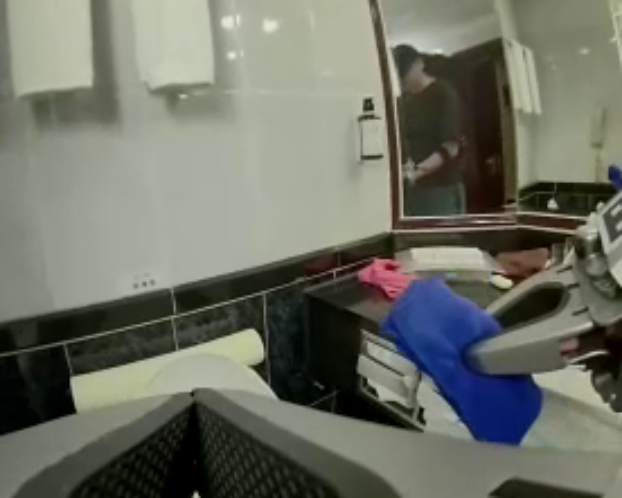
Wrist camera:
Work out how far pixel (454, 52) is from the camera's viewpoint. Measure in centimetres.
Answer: I'd say 95.8 cm.
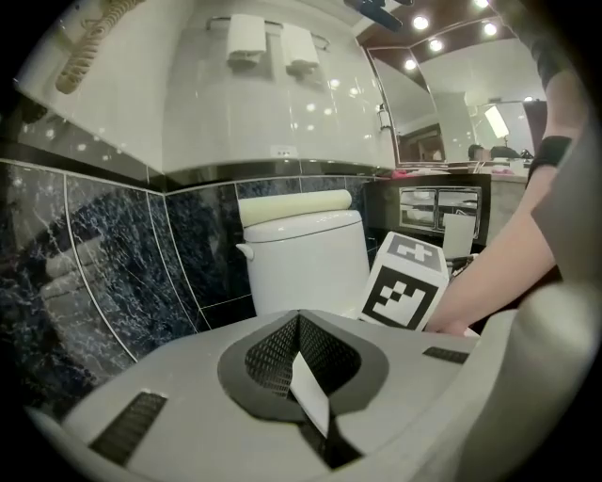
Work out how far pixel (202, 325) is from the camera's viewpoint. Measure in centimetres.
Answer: I'd say 39.8 cm.
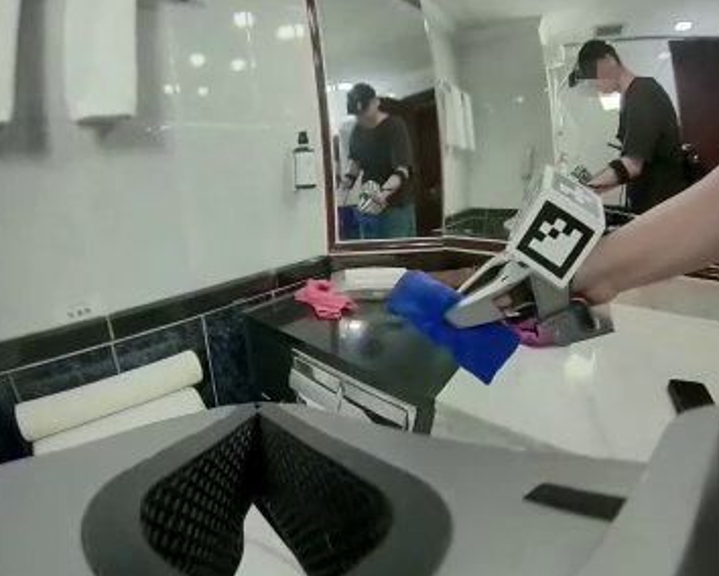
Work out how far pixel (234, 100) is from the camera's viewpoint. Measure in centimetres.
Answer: I'd say 63.5 cm.
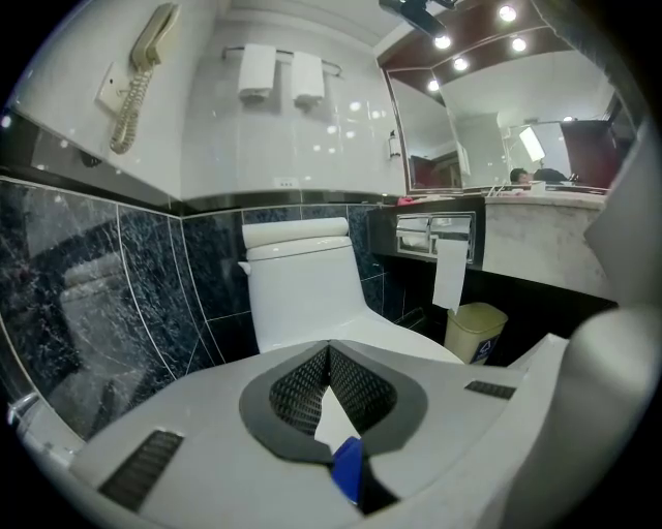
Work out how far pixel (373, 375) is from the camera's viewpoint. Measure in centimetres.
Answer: I'd say 6.4 cm.
